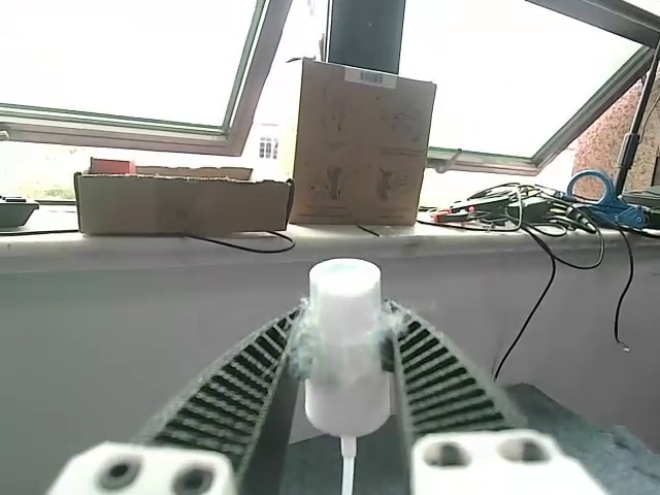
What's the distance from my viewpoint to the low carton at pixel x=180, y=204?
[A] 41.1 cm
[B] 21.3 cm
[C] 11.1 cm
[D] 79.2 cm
A
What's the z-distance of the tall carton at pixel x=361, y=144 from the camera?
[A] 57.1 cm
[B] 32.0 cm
A
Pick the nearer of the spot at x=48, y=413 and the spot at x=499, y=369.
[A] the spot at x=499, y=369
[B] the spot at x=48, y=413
B
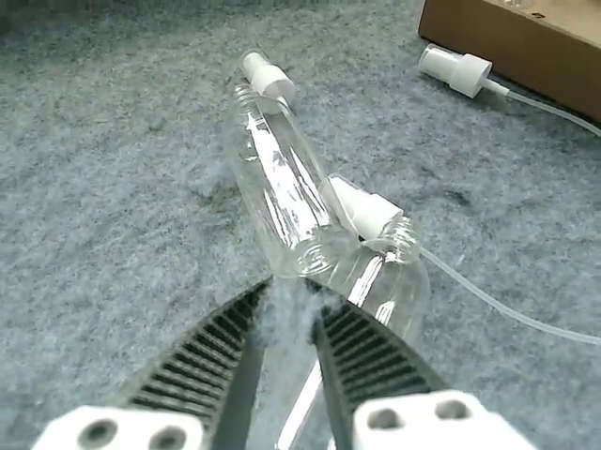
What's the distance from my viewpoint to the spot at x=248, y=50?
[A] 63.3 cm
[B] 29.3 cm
B
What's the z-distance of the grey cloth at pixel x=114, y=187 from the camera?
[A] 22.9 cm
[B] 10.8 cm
A
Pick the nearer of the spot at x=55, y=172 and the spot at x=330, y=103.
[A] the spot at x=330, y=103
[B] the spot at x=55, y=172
B
